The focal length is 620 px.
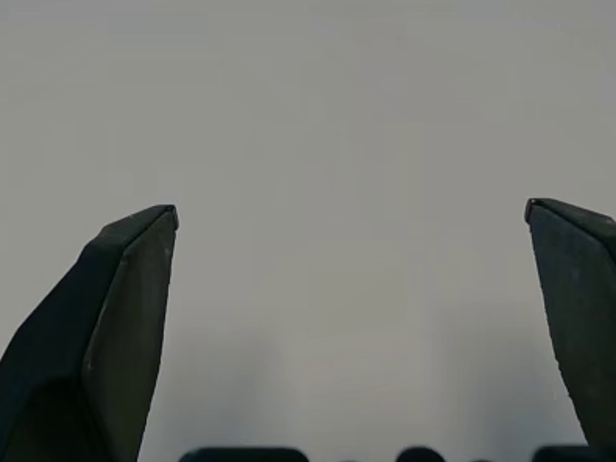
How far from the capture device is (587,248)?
10.2 centimetres

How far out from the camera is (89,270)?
9.7 cm

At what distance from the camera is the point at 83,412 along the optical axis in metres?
0.081

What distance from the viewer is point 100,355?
85 mm

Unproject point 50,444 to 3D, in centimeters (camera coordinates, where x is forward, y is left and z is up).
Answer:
(7.9, 3.3, -2.7)

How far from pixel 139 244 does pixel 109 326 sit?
0.063 feet

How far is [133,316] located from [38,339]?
19mm

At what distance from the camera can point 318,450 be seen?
0.163 meters

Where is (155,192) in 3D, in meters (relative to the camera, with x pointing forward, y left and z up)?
(0.240, 0.060, 0.015)

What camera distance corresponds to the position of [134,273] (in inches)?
4.05

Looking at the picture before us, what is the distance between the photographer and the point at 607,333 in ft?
0.311

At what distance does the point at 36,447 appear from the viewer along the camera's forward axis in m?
0.076

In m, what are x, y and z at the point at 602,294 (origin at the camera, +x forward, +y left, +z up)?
(0.097, -0.046, -0.010)

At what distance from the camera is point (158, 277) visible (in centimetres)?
11.6

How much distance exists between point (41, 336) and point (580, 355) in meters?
0.084
